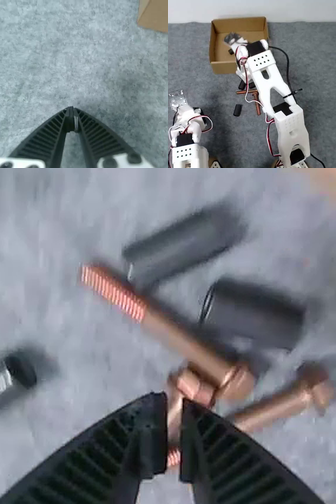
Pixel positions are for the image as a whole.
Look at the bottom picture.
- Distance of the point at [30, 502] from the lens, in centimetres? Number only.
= 9.5
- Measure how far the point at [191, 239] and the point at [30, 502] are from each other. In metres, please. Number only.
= 0.105
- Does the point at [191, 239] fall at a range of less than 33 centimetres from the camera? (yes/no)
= Yes
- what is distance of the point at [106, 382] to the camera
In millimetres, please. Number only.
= 208
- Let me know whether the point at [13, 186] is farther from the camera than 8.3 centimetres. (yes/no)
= Yes
